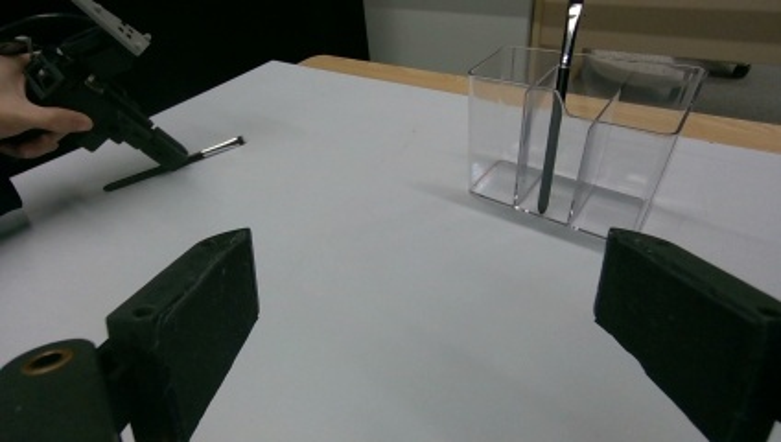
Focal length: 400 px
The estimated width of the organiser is 12 cm.
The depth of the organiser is 27 cm.
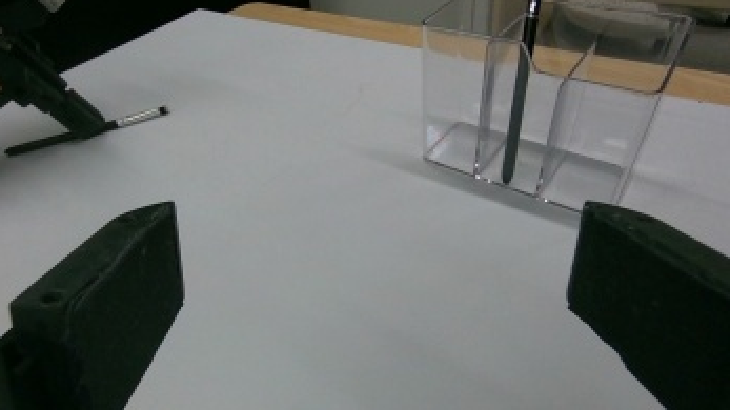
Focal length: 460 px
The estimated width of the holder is 13 cm.
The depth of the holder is 27 cm.
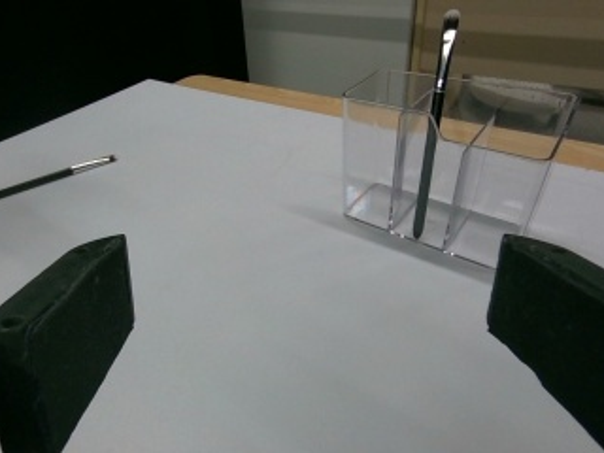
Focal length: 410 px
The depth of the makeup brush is 28 cm.
